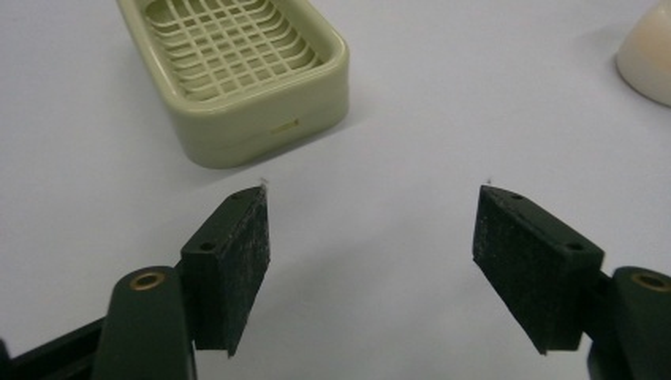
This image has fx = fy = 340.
* **foreground pick, pixel (18,341) vs pixel (519,89):** pixel (18,341)
* **pixel (388,257) depth estimate:** 5.4 inches
* **camera range to pixel (113,212):** 5.6 inches
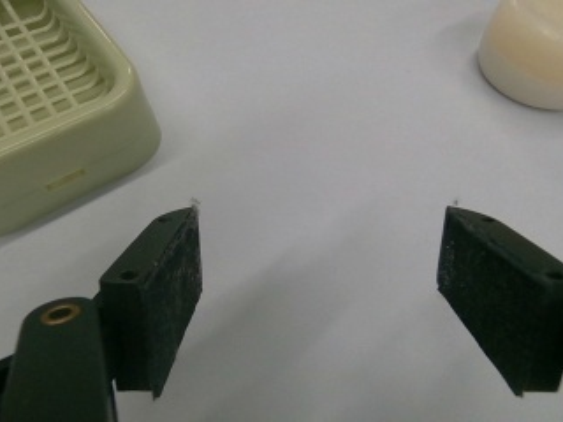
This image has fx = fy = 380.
* **foreground pick, pixel (391,57) vs pixel (509,18):** pixel (509,18)
* **pixel (514,371) depth estimate:** 2.9 inches
* **camera range to pixel (456,190):** 6.4 inches
